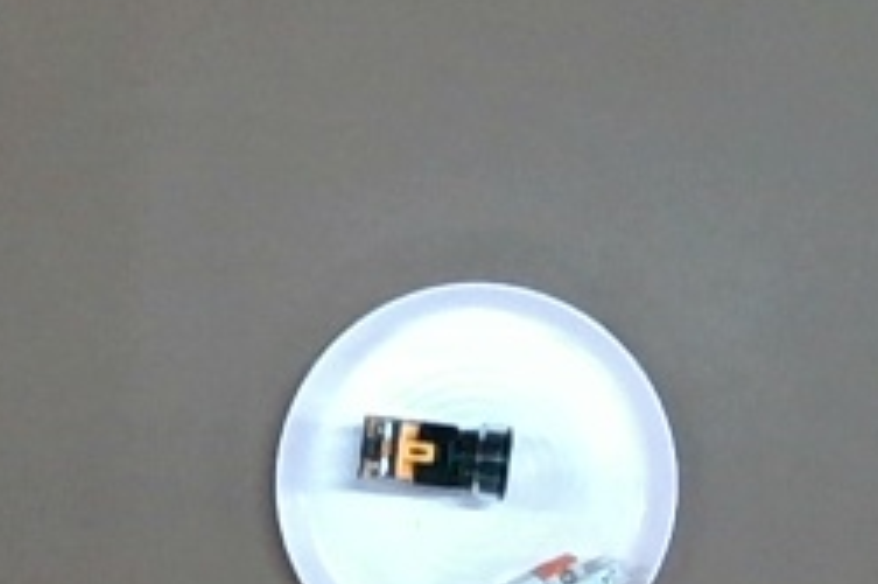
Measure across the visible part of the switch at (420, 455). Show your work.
Real size ≈ 6.6 cm
Opposite edges: (362, 450), (508, 464)
Size in pixels = √((508 − 362)² + (464 − 450)²) = 147 px
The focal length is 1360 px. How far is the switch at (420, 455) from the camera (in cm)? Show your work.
Distance = focal length × real size ÷ size in pixels = 1360 × 6.6 ÷ 147 = 61.1 cm
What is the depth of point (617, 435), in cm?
63.3
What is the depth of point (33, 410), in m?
0.640
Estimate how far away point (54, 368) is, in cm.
64.0
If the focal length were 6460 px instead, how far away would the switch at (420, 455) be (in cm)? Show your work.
Distance = focal length × real size ÷ size in pixels = 6460 × 6.6 ÷ 147 = 290.0 cm
